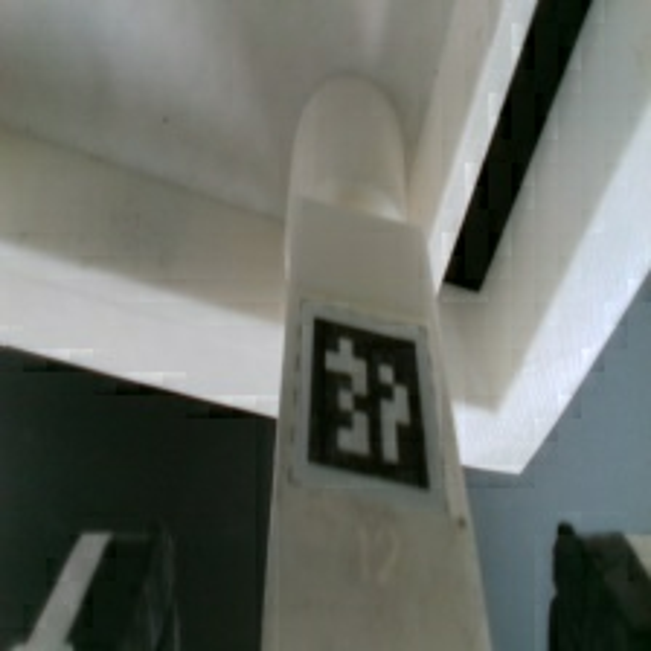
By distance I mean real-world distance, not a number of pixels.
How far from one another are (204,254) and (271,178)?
0.024 metres

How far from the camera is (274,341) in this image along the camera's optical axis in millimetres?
137

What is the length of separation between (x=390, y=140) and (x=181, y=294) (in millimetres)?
63

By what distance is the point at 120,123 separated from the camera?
0.443 ft

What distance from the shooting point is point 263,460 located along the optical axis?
21.9 centimetres

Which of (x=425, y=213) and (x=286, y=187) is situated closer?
(x=425, y=213)

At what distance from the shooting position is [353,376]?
0.083 metres

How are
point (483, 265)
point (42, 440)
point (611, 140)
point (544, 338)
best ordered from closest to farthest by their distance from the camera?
point (611, 140)
point (544, 338)
point (483, 265)
point (42, 440)

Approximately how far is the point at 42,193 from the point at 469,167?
11.8cm

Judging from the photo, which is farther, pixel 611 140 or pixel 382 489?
pixel 611 140

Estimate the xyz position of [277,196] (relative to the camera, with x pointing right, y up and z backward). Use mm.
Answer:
(-17, 22, -144)

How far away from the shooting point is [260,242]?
5.60 inches

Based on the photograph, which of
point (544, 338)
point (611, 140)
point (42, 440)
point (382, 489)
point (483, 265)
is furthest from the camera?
point (42, 440)

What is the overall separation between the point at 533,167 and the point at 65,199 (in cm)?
13.7

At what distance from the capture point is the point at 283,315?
13.5 centimetres

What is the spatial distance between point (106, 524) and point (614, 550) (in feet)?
0.824

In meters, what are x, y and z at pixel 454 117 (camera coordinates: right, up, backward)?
(0.029, 0.026, -0.106)

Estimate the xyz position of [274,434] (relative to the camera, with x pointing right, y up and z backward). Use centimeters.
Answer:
(-2.5, -2.9, -20.9)

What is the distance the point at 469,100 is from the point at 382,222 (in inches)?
0.92

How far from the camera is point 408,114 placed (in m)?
0.130

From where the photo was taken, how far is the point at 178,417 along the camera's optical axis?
20.7 centimetres

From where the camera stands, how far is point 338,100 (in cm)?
12.1

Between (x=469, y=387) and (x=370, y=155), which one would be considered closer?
(x=370, y=155)
